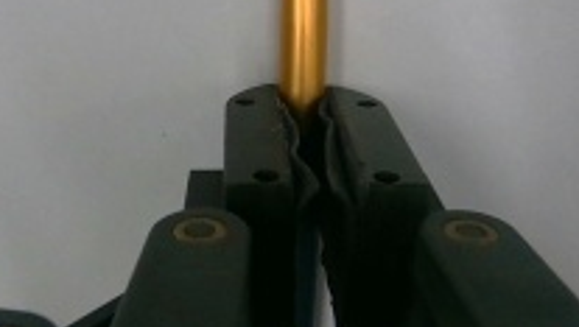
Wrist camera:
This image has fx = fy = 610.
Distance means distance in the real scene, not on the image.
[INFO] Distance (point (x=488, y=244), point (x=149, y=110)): 0.061 metres
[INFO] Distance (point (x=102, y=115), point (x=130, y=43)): 0.014 metres
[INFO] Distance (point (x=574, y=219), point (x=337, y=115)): 0.051 metres
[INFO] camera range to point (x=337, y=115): 0.090 metres
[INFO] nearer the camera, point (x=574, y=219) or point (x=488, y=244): point (x=488, y=244)
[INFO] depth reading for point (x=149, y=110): 0.105 metres
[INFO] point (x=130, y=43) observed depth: 0.102 metres
